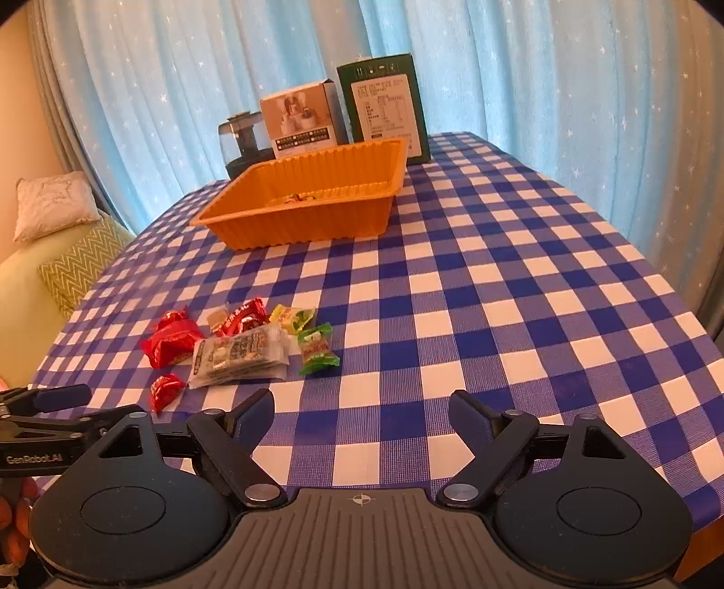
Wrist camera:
If you measured from the camera, would point x=254, y=288 or point x=471, y=345 be closer?
1) point x=254, y=288
2) point x=471, y=345
2)
distance point x=365, y=394 and point x=414, y=422
1) 12.4 centimetres
2) 4.0 centimetres
3) 7.0 centimetres
2)
the depth at point x=280, y=398?
1) 23.1 centimetres
2) 11.1 centimetres
3) 48.1 centimetres
1)
Point x=111, y=87 is how far from the camera?
1) 82.8 centimetres
2) 38.7 centimetres
3) 56.6 centimetres
4) 121.1 centimetres
1)
Find the depth of point x=365, y=394.
1) 13.9 centimetres
2) 21.9 centimetres
2)
What's the distance from my viewpoint to point x=95, y=365?
1) 14.7 centimetres
2) 30.9 centimetres
3) 7.0 centimetres
4) 3.3 centimetres
2)
the depth at point x=414, y=422?
1) 10.5 centimetres
2) 5.6 centimetres
3) 3.0 centimetres
4) 19.4 centimetres
4)
Judging from the image, how far is point x=95, y=365 from point x=280, y=398?
1) 38.8 centimetres
2) 27.3 centimetres
2)
